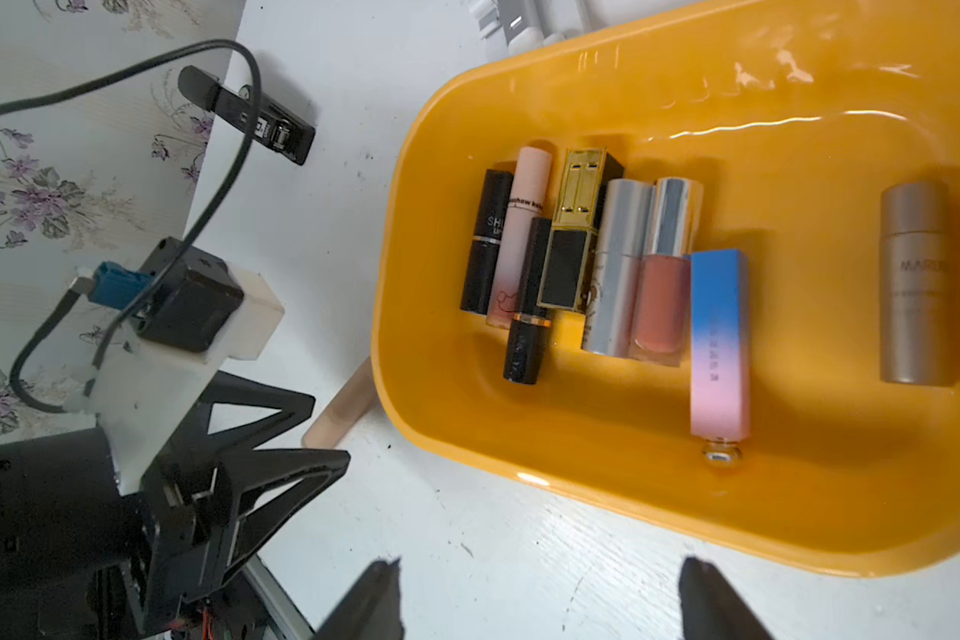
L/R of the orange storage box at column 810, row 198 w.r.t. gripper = right
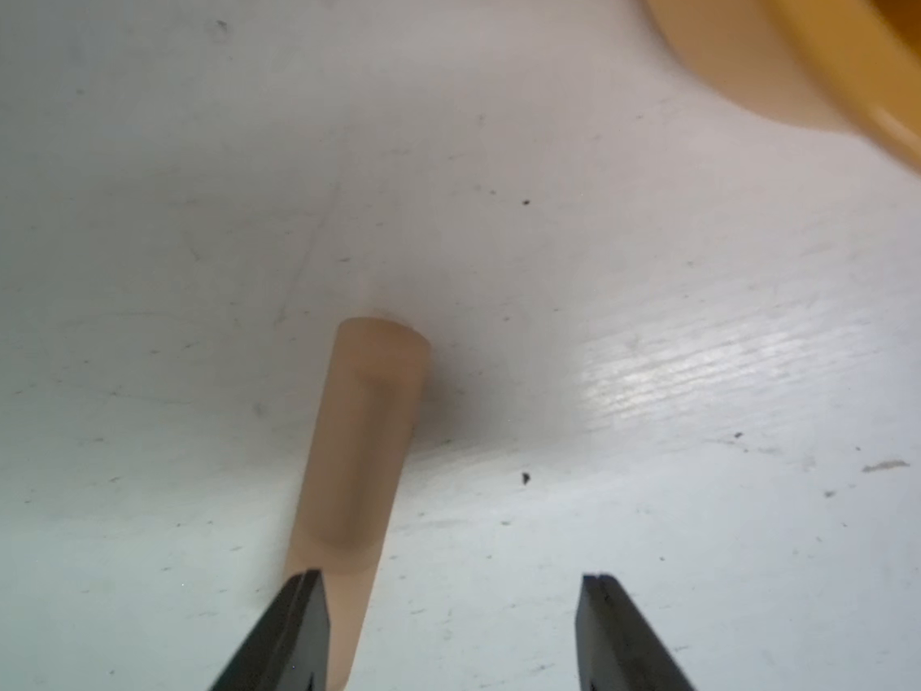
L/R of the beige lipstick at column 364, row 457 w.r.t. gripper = left
